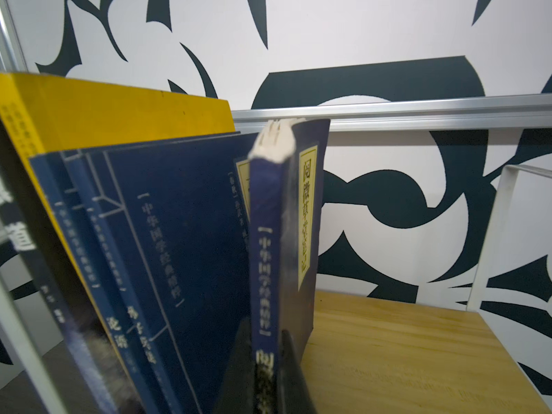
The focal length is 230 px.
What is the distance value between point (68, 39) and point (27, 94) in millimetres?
463

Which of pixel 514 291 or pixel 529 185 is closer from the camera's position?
pixel 529 185

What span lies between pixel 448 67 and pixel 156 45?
1.290 feet

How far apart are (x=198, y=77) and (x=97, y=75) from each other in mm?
194

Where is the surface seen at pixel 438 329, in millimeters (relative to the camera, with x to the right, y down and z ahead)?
(164, 116, 233)

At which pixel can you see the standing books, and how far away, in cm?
[173,233], 10.4 cm

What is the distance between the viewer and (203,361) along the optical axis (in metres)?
0.117

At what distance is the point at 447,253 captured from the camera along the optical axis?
13.03 inches

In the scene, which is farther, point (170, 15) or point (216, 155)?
point (170, 15)

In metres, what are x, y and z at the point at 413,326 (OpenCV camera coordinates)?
(0.141, 0.115, 0.237)

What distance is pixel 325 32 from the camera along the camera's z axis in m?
0.289

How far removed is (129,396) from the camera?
113 mm

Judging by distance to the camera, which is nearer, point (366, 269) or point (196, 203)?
point (196, 203)

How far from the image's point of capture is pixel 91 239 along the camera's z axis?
8.4cm

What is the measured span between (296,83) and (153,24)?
0.752 ft

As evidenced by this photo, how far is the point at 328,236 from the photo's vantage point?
0.373 meters

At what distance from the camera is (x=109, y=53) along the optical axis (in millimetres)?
375

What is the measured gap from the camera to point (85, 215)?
0.083 m
